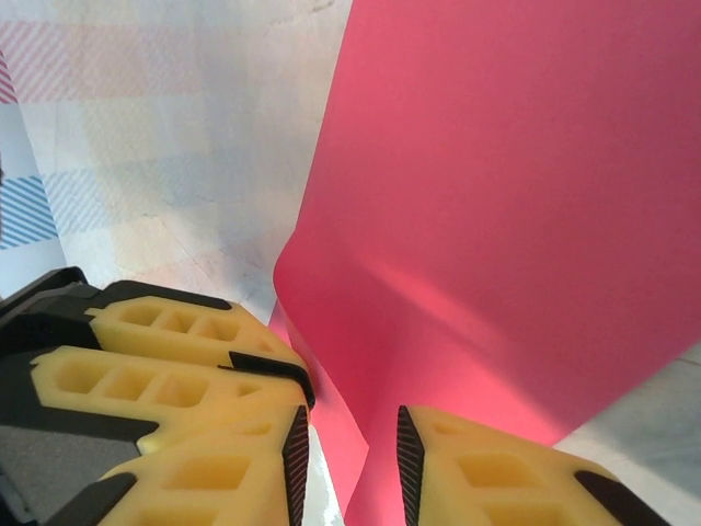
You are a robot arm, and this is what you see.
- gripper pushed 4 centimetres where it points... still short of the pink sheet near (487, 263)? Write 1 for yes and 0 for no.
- 0
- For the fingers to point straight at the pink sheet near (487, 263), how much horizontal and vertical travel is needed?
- right by 3.0 centimetres and up by 3.0 centimetres
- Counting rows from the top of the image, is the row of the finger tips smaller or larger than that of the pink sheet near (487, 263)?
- larger
